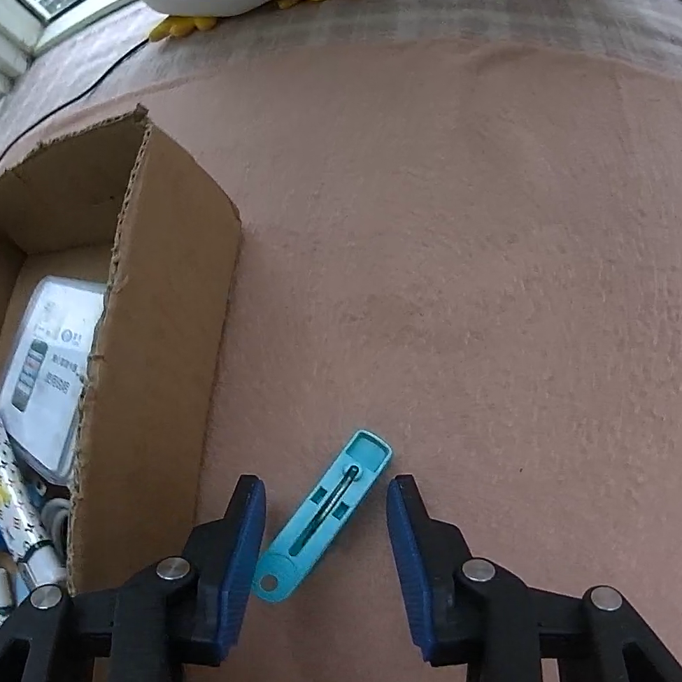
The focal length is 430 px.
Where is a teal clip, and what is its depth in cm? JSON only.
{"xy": [316, 523], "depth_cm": 11.2}
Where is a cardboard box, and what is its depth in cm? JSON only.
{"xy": [110, 204], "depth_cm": 15.2}
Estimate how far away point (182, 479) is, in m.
0.129
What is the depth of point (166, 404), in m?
0.117
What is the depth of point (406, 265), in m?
0.139
